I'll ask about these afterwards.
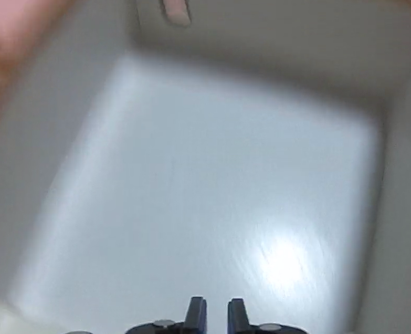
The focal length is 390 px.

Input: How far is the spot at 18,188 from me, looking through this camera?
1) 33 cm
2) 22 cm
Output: 2)
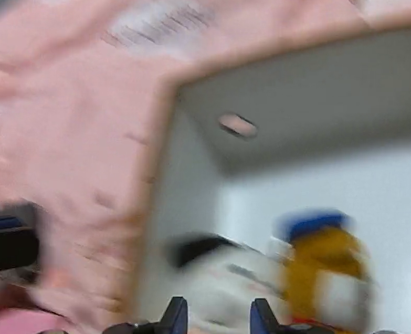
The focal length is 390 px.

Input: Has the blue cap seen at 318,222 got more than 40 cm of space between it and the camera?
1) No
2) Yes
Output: 1)
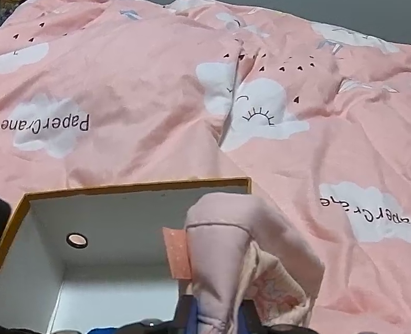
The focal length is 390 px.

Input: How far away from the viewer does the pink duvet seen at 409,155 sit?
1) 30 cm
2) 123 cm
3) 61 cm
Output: 3)
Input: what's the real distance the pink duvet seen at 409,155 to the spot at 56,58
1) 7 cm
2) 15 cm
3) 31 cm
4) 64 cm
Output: 4)
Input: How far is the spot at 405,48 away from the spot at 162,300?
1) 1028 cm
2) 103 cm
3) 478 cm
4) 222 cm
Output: 2)
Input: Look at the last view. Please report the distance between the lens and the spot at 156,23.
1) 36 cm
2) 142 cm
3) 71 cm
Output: 3)
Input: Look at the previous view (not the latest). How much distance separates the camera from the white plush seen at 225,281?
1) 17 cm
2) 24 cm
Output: 2)
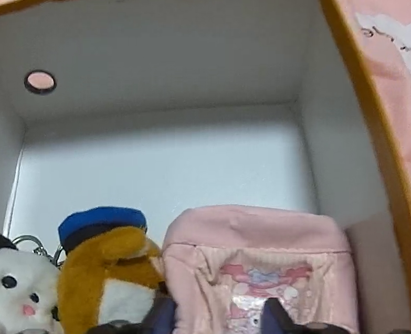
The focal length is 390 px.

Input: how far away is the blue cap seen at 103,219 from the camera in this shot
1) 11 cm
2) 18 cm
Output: 2)
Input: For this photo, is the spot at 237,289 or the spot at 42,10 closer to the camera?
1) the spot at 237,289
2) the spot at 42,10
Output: 1)
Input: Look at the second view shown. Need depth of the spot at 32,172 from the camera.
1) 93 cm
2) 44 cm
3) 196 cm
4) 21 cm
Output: 2)
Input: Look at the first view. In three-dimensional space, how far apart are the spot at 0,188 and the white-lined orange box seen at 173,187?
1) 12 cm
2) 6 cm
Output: 1)
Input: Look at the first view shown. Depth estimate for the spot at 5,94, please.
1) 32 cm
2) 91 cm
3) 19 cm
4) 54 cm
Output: 3)
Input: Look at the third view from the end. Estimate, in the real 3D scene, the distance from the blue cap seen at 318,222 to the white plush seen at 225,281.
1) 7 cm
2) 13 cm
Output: 1)
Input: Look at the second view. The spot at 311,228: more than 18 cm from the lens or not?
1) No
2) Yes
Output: 2)
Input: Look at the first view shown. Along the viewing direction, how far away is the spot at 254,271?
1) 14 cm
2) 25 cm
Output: 2)
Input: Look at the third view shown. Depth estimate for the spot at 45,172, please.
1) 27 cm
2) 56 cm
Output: 2)
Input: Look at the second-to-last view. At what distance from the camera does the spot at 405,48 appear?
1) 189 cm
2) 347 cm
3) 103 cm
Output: 3)
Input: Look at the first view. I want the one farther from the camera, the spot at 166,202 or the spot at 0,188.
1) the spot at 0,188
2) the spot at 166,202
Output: 2)
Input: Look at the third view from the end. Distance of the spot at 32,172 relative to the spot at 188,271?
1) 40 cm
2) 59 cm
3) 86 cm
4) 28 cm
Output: 4)
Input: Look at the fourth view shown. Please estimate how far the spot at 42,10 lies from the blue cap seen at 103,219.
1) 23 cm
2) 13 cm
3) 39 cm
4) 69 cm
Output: 2)
